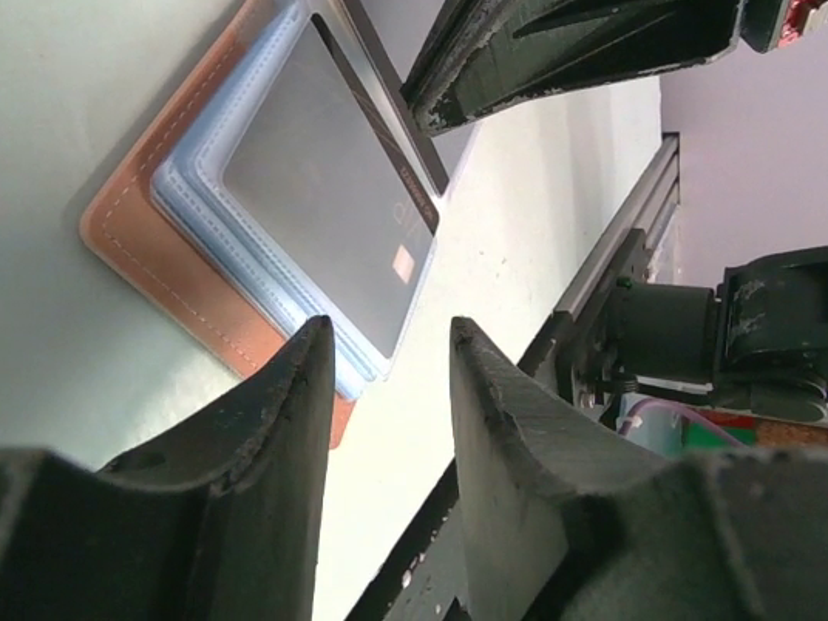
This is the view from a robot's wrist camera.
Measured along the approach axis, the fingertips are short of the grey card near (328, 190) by 40 mm.
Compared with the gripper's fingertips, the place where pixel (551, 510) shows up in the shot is lower.
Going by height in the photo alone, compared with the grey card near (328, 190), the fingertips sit lower.
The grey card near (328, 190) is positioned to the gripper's left.
